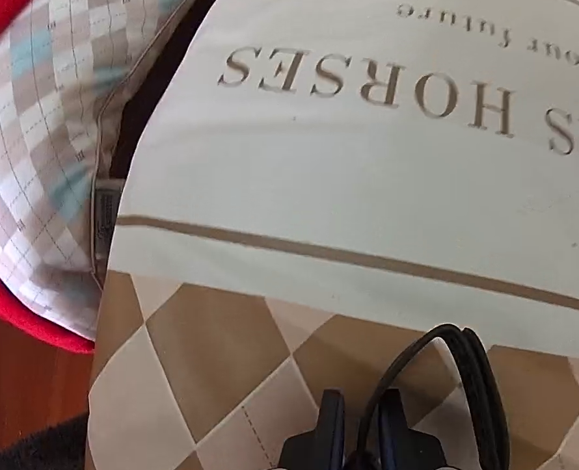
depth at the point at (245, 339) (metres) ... 0.14
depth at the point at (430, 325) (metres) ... 0.14
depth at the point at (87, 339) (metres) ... 0.36
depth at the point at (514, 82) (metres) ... 0.17
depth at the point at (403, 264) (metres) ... 0.14
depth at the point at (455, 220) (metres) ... 0.15
